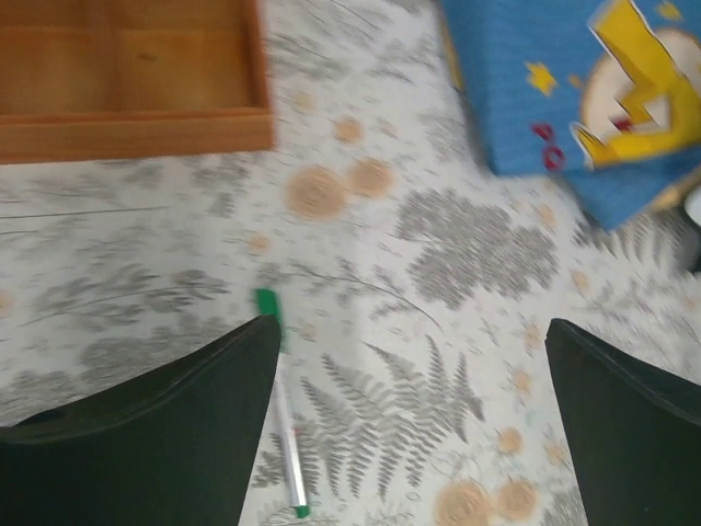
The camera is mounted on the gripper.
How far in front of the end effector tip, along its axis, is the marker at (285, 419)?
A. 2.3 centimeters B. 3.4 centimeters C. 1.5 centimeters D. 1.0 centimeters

B

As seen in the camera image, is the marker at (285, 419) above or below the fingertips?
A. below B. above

A

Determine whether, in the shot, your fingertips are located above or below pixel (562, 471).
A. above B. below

A

